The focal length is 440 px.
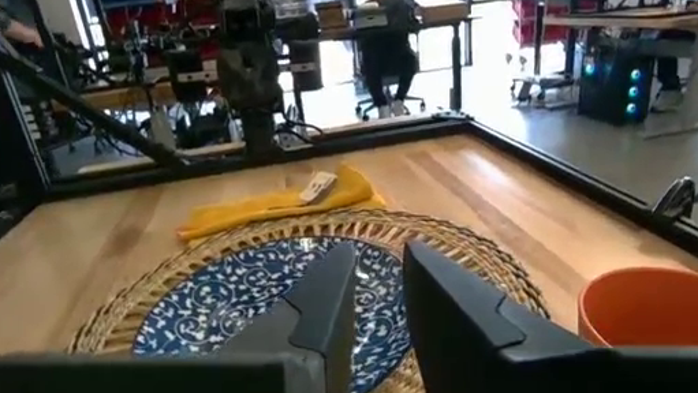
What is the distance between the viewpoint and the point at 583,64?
3575 millimetres

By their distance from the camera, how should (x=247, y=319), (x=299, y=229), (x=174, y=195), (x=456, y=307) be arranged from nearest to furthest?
(x=456, y=307) → (x=247, y=319) → (x=299, y=229) → (x=174, y=195)

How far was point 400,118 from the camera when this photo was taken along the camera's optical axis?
34.16 inches

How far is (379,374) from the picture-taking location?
271 millimetres

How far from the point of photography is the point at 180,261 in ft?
1.475

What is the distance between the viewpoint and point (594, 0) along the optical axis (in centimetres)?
369.3

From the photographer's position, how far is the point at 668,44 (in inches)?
121.11

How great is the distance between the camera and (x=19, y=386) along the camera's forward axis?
35 mm

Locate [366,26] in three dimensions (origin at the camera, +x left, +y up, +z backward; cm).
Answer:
(-12.3, 118.6, -308.6)

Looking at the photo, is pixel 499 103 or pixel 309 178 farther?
pixel 499 103

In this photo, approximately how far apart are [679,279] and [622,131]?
3.557 meters

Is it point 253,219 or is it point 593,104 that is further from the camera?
point 593,104

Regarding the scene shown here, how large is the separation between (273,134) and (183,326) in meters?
0.454

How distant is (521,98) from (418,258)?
444.6cm

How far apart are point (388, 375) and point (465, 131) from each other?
0.591m

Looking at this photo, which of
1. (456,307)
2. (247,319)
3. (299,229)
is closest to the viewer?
(456,307)

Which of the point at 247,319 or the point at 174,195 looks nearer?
the point at 247,319

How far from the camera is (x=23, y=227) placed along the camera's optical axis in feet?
2.004

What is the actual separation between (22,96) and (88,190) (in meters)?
0.200

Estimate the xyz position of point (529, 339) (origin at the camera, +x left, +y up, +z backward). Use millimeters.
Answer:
(-25, -19, -61)

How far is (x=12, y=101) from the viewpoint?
638 mm

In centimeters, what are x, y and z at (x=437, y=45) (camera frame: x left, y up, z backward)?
(-81.4, 138.6, -406.4)

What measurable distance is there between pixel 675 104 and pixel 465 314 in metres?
4.211
